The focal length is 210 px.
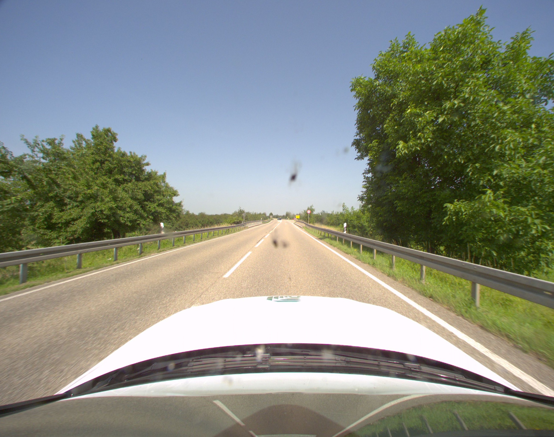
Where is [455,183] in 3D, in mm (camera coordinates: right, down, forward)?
(6610, -1268, 7859)

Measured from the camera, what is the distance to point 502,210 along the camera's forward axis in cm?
636

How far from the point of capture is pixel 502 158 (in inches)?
280

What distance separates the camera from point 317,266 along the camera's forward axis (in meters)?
6.59

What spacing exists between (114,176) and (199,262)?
10974 millimetres

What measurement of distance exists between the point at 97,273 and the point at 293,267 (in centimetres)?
563

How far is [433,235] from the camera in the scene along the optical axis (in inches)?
366

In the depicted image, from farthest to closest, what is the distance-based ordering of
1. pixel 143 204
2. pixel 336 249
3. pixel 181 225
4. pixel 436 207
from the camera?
pixel 181 225, pixel 143 204, pixel 336 249, pixel 436 207

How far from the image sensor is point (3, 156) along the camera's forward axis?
22.0 feet

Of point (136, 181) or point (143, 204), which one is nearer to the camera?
point (143, 204)

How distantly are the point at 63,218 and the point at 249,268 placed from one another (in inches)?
423

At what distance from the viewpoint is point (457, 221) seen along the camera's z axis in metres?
7.26

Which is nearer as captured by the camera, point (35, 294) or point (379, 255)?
point (35, 294)

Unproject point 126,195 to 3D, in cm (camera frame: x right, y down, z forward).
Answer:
(-986, -139, 1322)

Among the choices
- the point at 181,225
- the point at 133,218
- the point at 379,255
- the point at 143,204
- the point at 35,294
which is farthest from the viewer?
the point at 181,225

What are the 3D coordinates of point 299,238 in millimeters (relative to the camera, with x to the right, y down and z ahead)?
(1387, 1624, 15750)

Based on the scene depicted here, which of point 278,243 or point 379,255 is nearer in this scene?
point 379,255

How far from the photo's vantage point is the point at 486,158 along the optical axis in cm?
657

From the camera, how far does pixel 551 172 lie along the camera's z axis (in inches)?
244

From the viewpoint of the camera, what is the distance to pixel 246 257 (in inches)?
324

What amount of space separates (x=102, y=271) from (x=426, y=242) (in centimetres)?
1203

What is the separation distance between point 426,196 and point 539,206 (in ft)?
13.6

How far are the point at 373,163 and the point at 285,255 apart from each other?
21.8ft
